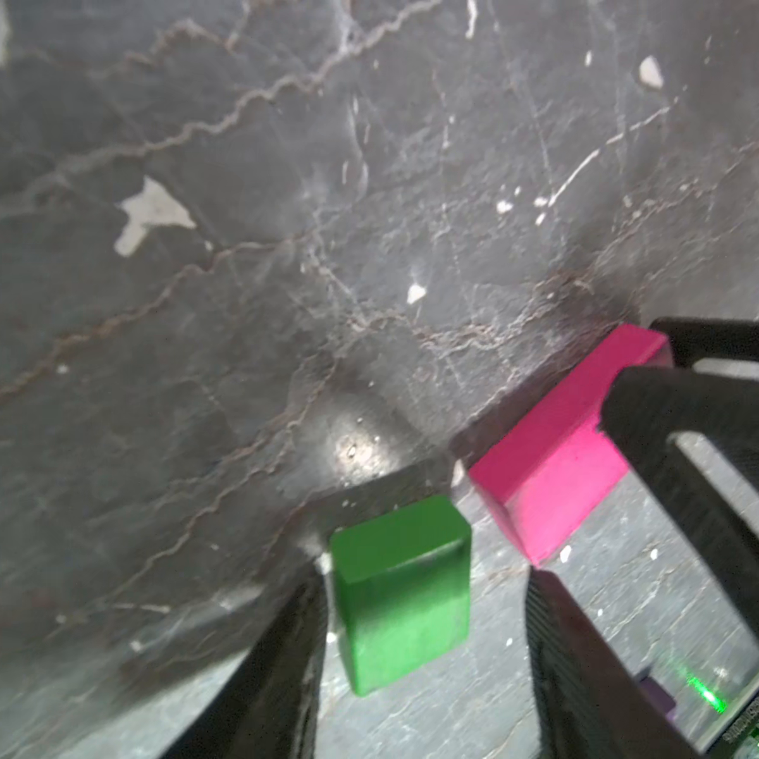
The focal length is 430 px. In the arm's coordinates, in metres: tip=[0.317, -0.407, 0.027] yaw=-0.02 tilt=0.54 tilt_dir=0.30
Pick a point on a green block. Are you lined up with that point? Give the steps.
Green block: pixel (403, 555)
Where the gripper would land: (425, 603)
Gap right in the image: about -0.007 m
Gap up in the image: about 0.018 m
Image right, in the arm's axes = (cos(yaw), sin(yaw)) = (cos(-0.02), sin(-0.02)) = (1.000, -0.020)
Image up, in the arm's axes = (-sin(yaw), cos(yaw)) = (0.020, 1.000)
Move = gap right * image right + gap up * image up = -0.007 * (1.000, -0.020) + 0.018 * (0.020, 1.000) = (-0.007, 0.018) m
New position = tip + move = (0.317, -0.407) + (-0.007, 0.018) = (0.310, -0.389) m
Distance to move = sqrt((-0.007)^2 + 0.018^2) = 0.019 m
Lined up (within 0.02 m)? 0.019 < 0.02, so yes
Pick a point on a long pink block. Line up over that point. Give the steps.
Long pink block: pixel (551, 470)
Where the gripper would land: (425, 603)
Gap right in the image: about 0.030 m
Gap up in the image: about 0.026 m
Image right, in the arm's axes = (cos(yaw), sin(yaw)) = (cos(-0.02), sin(-0.02)) = (1.000, -0.020)
Image up, in the arm's axes = (-sin(yaw), cos(yaw)) = (0.020, 1.000)
Move = gap right * image right + gap up * image up = 0.030 * (1.000, -0.020) + 0.026 * (0.020, 1.000) = (0.031, 0.025) m
New position = tip + move = (0.317, -0.407) + (0.031, 0.025) = (0.348, -0.382) m
Distance to move = sqrt(0.031^2 + 0.025^2) = 0.040 m
Lined up already (within 0.02 m)? 0.040 >= 0.02, so no
